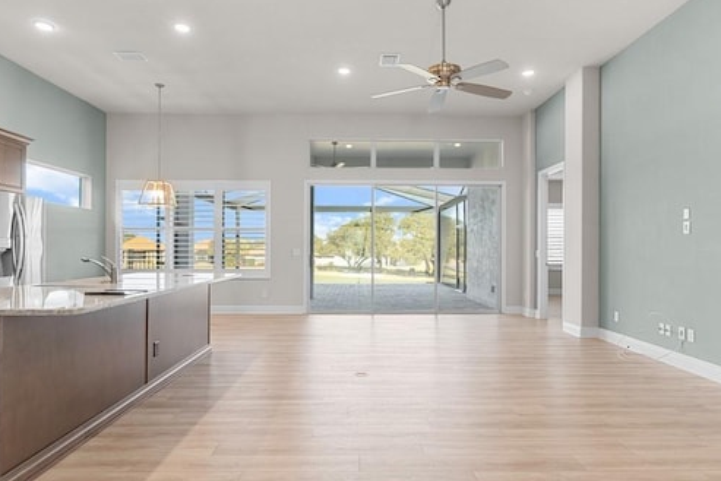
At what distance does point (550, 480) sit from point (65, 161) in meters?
7.46

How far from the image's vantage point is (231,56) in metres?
5.74

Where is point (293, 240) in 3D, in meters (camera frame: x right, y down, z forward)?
(-1.12, 0.01, 8.18)

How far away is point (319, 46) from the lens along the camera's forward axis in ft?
17.8

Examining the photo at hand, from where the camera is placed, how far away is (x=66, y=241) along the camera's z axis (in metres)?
7.16

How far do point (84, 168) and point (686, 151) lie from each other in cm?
786

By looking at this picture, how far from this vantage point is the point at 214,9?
4.61 metres

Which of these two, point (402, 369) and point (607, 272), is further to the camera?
point (607, 272)

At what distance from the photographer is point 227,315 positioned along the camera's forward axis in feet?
26.3

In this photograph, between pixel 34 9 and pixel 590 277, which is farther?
pixel 590 277

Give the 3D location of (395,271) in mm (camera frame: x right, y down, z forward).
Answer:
(592, 525, 8334)

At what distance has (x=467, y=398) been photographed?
3462mm

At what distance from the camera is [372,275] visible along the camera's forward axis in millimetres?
8259

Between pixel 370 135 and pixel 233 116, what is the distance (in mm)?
2310

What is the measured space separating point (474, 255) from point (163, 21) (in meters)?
6.16

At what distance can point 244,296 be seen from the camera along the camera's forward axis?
8214 mm

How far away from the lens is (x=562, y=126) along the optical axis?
6.92 meters

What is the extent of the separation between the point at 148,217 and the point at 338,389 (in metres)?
5.92

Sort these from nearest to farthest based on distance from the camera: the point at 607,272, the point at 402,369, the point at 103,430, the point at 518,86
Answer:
the point at 103,430
the point at 402,369
the point at 607,272
the point at 518,86

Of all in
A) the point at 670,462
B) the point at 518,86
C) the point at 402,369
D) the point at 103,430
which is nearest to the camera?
the point at 670,462

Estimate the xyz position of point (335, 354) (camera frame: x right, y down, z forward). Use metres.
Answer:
(-0.25, 1.16, 4.96)

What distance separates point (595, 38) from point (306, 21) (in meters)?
3.02

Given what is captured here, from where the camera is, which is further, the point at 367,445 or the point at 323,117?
the point at 323,117
